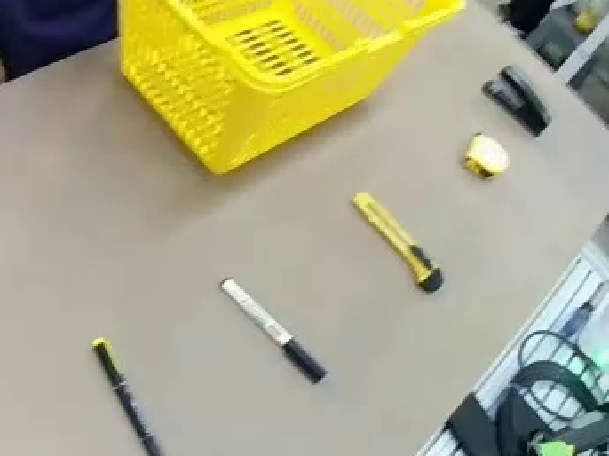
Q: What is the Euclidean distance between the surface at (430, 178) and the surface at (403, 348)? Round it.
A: 26 centimetres
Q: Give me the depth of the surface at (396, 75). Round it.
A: 92 centimetres
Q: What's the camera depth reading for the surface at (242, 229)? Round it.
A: 68 centimetres
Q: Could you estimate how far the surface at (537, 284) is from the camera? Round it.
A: 80 centimetres
